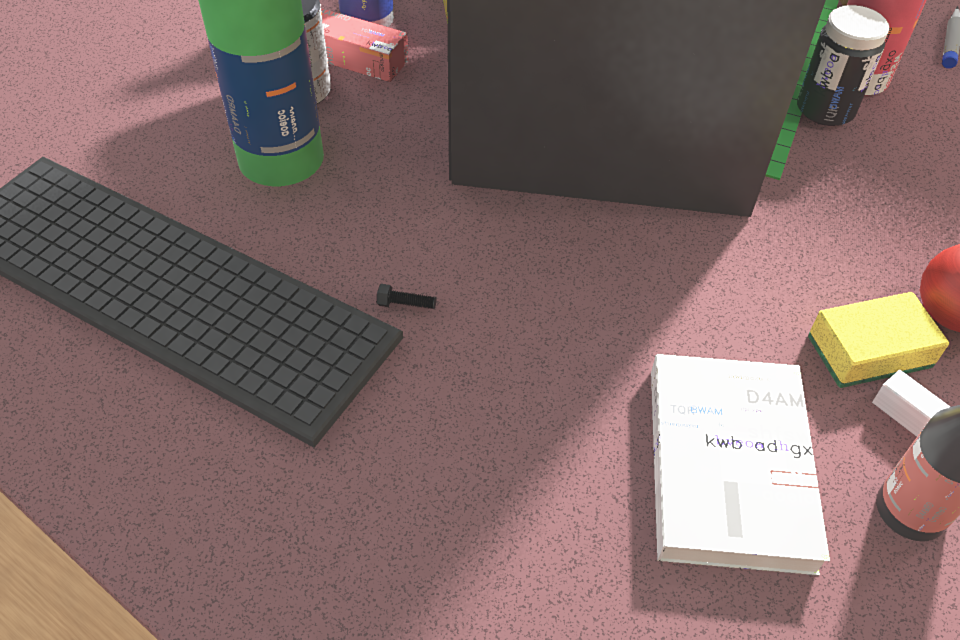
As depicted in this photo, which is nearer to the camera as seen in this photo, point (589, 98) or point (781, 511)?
point (781, 511)

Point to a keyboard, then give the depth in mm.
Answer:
[189,300], 820 mm

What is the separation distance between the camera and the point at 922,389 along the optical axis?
76.1cm

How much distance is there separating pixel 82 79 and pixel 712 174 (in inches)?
27.35

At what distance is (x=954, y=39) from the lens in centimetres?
109.0

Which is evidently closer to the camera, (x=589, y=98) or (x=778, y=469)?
(x=778, y=469)

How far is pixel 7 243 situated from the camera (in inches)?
33.80

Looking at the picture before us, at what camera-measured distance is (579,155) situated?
887mm

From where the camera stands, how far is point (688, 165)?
87.9 centimetres

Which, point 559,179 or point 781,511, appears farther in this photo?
point 559,179

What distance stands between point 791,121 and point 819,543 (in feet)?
1.685

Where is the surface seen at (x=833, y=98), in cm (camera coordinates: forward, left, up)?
(97.4, -37.0, 23.2)

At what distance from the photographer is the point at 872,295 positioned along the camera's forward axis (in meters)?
0.861

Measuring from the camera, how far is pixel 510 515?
0.714 meters

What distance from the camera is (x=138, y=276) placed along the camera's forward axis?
0.840 metres

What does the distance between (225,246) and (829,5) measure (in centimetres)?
79.7

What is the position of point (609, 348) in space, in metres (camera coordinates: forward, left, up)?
(0.817, -0.114, -0.025)

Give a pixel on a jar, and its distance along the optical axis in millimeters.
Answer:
(842, 65), 944 millimeters

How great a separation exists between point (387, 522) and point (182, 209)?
0.401 m
